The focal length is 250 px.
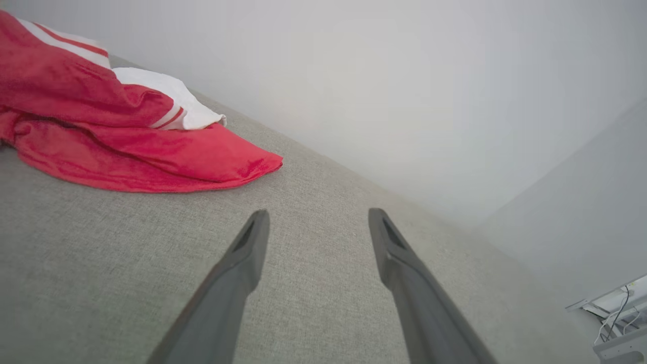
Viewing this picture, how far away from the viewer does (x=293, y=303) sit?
0.639 ft

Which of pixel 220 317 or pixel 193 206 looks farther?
pixel 193 206

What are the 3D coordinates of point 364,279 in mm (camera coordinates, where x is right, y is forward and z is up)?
(42, 247, -105)

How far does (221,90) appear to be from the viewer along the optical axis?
0.52 m

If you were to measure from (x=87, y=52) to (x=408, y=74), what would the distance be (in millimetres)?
487

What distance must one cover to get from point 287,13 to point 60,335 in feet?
1.61

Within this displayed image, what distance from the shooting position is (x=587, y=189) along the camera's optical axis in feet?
2.24

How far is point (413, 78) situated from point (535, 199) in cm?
55.3

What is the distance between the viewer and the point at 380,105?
537 mm

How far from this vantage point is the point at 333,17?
0.44m

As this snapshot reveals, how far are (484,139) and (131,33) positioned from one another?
78.4 cm

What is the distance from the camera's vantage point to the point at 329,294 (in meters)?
0.22

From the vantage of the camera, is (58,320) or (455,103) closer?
(58,320)

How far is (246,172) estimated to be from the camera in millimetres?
254

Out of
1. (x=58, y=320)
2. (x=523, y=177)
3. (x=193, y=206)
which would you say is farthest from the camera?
(x=523, y=177)

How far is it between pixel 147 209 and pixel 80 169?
6.0 cm

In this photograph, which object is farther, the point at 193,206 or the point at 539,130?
the point at 539,130

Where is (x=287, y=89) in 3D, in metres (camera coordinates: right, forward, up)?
(-0.072, 0.515, 0.176)

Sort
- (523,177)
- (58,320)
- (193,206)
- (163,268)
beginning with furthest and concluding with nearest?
(523,177)
(193,206)
(163,268)
(58,320)

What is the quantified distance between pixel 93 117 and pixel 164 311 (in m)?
0.15

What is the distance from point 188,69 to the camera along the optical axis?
492 mm

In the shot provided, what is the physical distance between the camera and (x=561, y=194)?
2.274 feet

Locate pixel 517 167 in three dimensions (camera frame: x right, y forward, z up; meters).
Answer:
(0.509, 0.635, 0.017)
